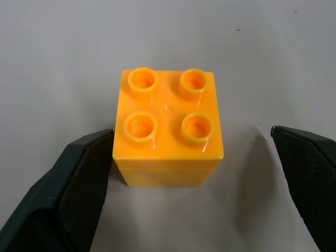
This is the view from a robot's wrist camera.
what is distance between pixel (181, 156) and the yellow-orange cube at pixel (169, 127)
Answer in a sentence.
Going straight from pixel (181, 156) to the yellow-orange cube at pixel (169, 127) covers 1.1 cm.
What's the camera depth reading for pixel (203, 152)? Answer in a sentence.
The depth of pixel (203, 152) is 7.3 cm.
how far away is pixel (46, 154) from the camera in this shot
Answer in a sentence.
The camera sees pixel (46, 154) at a depth of 10.3 cm.
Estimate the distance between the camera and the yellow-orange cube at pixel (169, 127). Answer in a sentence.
The distance from the camera to the yellow-orange cube at pixel (169, 127) is 7.5 cm.
